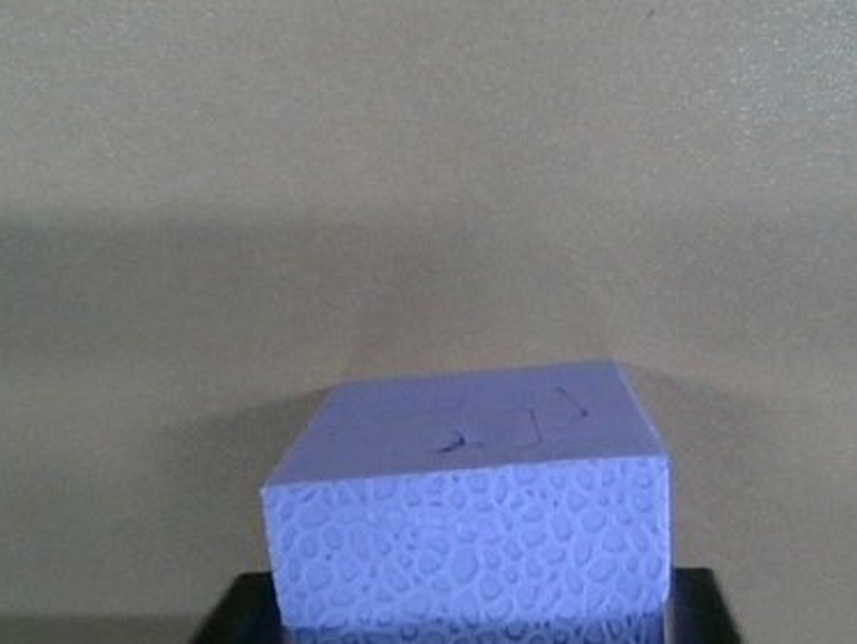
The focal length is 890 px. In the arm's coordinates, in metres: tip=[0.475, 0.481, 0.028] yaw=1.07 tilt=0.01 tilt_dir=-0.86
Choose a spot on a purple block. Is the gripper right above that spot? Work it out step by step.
Purple block: at (476, 610)
Where the gripper would land: (475, 603)
Gap right in the picture ≈ 0.003 m
Gap up in the picture ≈ 0.014 m
Picture right, in the arm's axes = (cos(yaw), sin(yaw)) = (cos(1.07), sin(1.07)) = (0.480, 0.877)
Picture up, in the arm's axes = (-sin(yaw), cos(yaw)) = (-0.877, 0.480)
Move = gap right × picture right + gap up × picture up = 0.003 × (0.480, 0.877) + 0.014 × (-0.877, 0.480) = (-0.011, 0.009) m
New position = tip + move = (0.475, 0.481) + (-0.011, 0.009) = (0.464, 0.490) m
Distance to move = √((-0.011)² + 0.009²) = 0.014 m
Lined up (within 0.02 m)? 0.014 < 0.02, so yes
